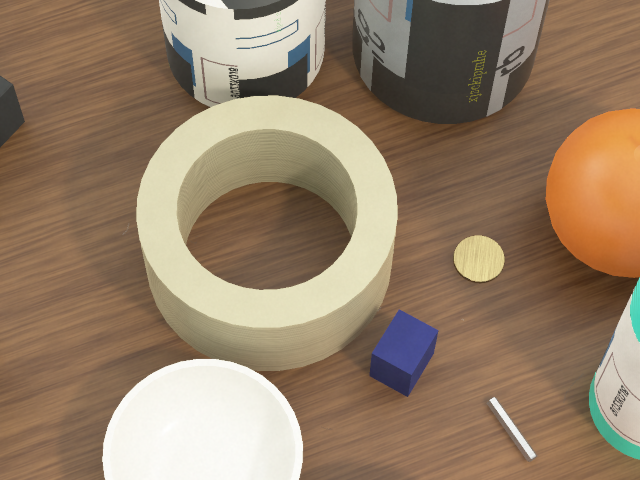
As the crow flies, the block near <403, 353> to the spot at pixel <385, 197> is seven centimetres.
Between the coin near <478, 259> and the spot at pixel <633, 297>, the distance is twelve centimetres.
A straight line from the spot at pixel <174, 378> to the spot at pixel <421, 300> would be twelve centimetres long.
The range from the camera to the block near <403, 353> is sixty-five centimetres.
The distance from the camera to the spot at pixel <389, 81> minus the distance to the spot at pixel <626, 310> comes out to eleven centimetres.
